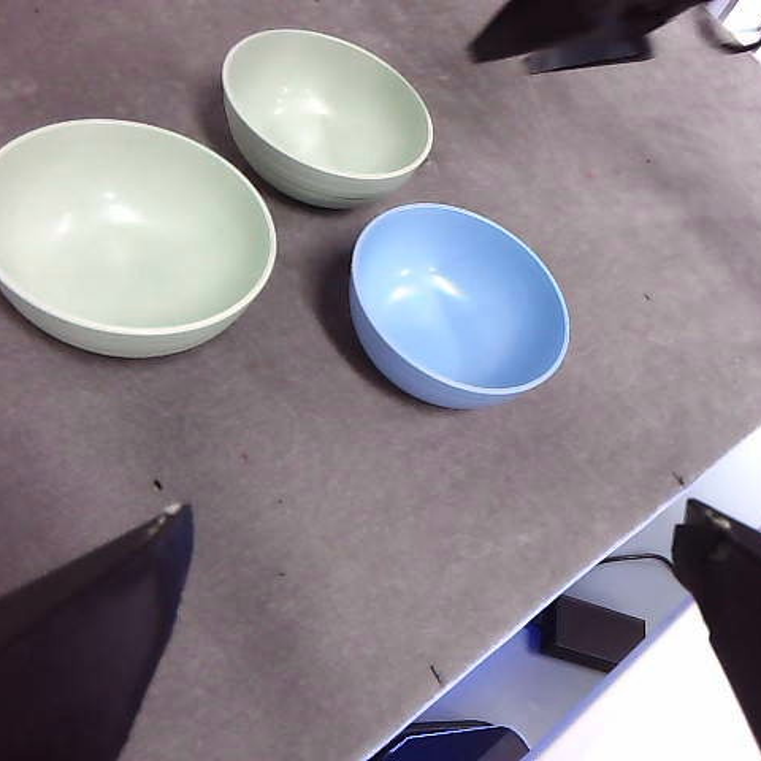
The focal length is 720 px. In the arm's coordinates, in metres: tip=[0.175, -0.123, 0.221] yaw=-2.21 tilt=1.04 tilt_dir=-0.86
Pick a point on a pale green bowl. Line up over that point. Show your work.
Pale green bowl: at (121, 233)
Going straight down, the gripper lands at: (251, 746)
Offset right in the picture ≈ -0.112 m
Offset up in the picture ≈ 0.248 m
Picture right, in the arm's axes = (cos(yaw), sin(yaw)) = (cos(-2.21), sin(-2.21)) = (-0.597, -0.803)
Picture up, in the arm's axes = (-sin(yaw), cos(yaw)) = (0.803, -0.597)
Move = offset right * picture right + offset up * picture up = -0.112 * (-0.597, -0.803) + 0.248 * (0.803, -0.597) = (0.266, -0.058) m
Target = tip + move = (0.175, -0.123) + (0.266, -0.058) = (0.441, -0.181) m
Distance to move = sqrt(0.266^2 + (-0.058)^2) = 0.272 m
Lined up to begin with (within 0.02 m)? 0.272 >= 0.02, so no
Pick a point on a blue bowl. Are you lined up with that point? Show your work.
Blue bowl: at (460, 309)
Going straight down, the gripper lands at: (251, 746)
Offset right in the picture ≈ 0.095 m
Offset up in the picture ≈ 0.266 m
Picture right, in the arm's axes = (cos(yaw), sin(yaw)) = (cos(-2.21), sin(-2.21)) = (-0.597, -0.803)
Picture up, in the arm's axes = (-sin(yaw), cos(yaw)) = (0.803, -0.597)
Move = offset right * picture right + offset up * picture up = 0.095 * (-0.597, -0.803) + 0.266 * (0.803, -0.597) = (0.157, -0.235) m
Target = tip + move = (0.175, -0.123) + (0.157, -0.235) = (0.332, -0.358) m
Distance to move = sqrt(0.157^2 + (-0.235)^2) = 0.283 m
Lined up (within 0.02 m)? 0.283 >= 0.02, so no
